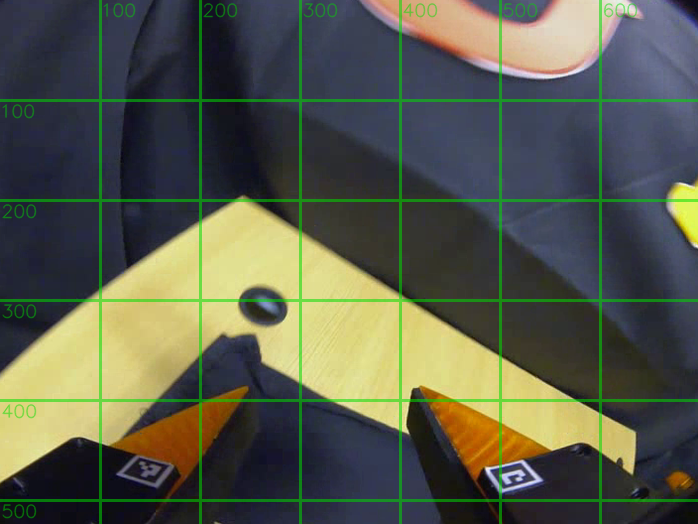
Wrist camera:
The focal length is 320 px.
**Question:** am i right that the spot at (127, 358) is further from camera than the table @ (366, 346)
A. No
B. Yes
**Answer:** A. No

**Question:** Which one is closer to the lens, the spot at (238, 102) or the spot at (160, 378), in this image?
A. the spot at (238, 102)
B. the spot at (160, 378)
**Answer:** B. the spot at (160, 378)

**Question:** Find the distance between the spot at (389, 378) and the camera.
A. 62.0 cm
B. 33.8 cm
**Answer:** B. 33.8 cm

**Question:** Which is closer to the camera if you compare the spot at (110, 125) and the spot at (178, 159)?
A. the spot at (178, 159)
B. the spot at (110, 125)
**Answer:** B. the spot at (110, 125)

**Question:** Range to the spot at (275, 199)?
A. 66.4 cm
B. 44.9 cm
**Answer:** B. 44.9 cm

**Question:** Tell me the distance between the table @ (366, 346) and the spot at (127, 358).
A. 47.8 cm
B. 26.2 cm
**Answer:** B. 26.2 cm

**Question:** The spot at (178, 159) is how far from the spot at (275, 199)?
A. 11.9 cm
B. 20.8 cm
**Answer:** B. 20.8 cm

